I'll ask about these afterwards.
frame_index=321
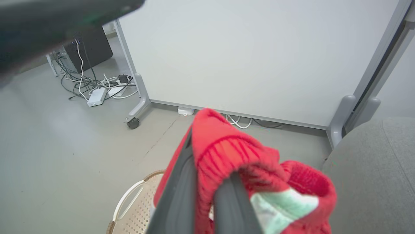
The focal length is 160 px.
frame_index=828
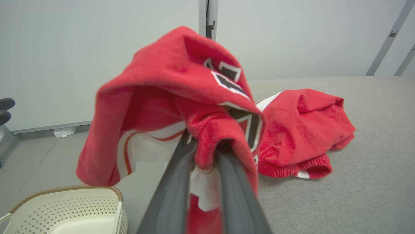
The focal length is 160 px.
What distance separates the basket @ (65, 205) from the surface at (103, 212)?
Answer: 10.9 centimetres
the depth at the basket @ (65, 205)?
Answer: 45.2 centimetres
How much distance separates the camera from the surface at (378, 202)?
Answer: 20.8 centimetres
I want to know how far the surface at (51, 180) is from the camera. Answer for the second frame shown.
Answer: 60.9 centimetres
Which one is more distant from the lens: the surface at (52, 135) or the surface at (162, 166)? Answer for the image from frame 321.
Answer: the surface at (52, 135)
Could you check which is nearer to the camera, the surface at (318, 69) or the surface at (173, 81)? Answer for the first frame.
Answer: the surface at (318, 69)
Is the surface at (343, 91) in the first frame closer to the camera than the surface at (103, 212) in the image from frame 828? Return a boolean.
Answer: false
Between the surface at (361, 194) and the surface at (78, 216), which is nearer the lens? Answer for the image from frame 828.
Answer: the surface at (361, 194)
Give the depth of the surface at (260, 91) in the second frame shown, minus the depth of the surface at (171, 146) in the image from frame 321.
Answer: -29.9 centimetres
